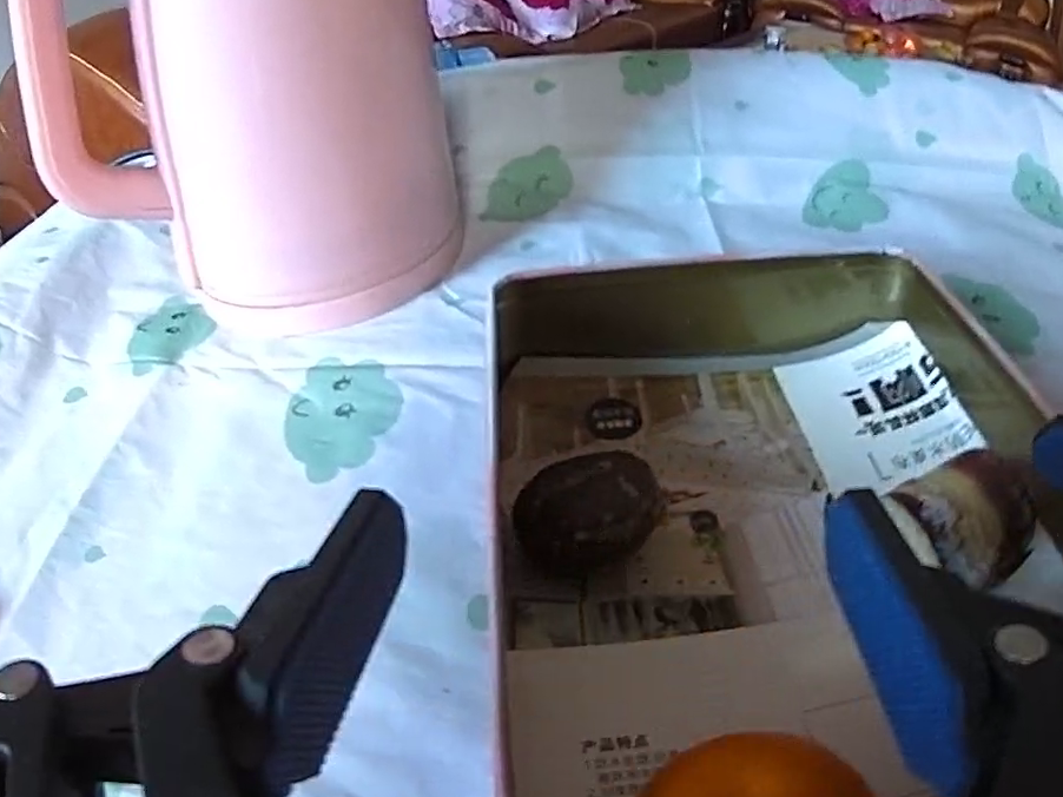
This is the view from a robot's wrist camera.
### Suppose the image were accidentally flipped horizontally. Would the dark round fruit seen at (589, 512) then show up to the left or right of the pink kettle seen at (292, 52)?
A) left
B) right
A

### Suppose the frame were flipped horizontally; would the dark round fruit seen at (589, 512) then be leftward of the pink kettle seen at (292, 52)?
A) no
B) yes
B

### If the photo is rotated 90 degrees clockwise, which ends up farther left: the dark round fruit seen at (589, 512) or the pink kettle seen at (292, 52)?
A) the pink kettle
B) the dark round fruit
B

